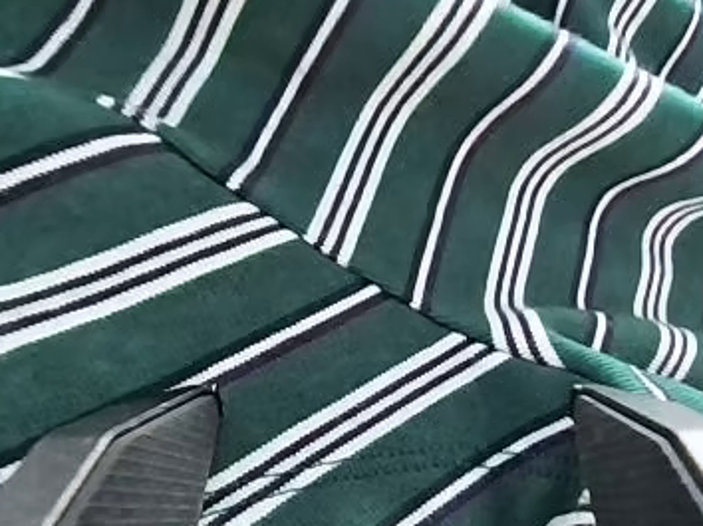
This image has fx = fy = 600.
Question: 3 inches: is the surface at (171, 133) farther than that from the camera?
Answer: Yes

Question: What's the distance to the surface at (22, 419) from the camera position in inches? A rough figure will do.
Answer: 4 inches

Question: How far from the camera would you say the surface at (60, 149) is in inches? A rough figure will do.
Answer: 4 inches

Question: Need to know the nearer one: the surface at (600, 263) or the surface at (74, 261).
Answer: The surface at (74, 261)

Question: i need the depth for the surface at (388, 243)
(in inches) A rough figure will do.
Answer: 5 inches

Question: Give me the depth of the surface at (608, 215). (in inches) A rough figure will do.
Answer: 5 inches

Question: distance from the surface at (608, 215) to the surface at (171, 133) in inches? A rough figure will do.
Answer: 4 inches

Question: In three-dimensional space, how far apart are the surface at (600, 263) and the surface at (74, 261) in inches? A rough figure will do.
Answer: 4 inches

